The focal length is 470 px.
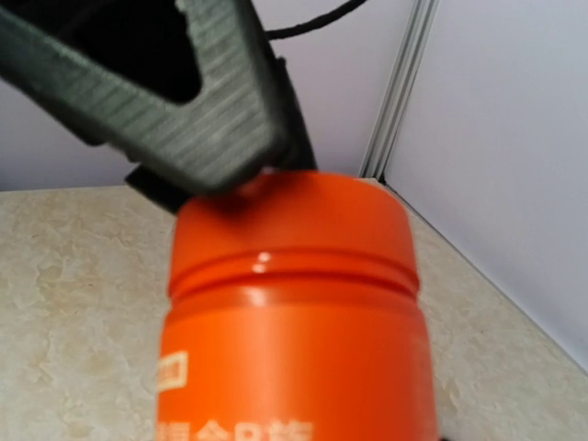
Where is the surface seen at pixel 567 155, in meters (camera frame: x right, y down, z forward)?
(0.372, -0.088, 0.569)

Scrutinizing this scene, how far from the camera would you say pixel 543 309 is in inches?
24.16

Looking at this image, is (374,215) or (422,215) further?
(422,215)

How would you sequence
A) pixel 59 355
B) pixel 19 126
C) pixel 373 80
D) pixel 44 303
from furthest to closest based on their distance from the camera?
pixel 373 80 → pixel 19 126 → pixel 44 303 → pixel 59 355

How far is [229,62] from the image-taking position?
0.071 meters

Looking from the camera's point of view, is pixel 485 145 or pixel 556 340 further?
pixel 485 145

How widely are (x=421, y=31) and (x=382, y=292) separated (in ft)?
2.663

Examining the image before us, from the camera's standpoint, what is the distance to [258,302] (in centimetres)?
6.8

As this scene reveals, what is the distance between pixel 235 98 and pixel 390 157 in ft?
2.815

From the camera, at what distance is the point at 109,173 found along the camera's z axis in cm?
68.5

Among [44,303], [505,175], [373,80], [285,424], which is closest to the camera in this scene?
[285,424]

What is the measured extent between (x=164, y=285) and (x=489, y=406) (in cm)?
37.4

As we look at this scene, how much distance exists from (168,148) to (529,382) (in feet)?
1.817

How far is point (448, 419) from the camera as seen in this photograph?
0.429m

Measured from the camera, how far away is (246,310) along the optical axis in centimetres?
6.7

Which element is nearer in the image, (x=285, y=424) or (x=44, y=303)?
(x=285, y=424)

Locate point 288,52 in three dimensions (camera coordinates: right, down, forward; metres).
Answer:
(-0.001, -0.266, 0.716)

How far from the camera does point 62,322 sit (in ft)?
1.401

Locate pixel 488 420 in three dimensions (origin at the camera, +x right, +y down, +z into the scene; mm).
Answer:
(203, 203, 435)

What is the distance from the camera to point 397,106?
33.28 inches

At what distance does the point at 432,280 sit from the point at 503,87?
308mm

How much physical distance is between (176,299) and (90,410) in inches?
13.56

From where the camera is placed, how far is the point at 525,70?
61.2 cm
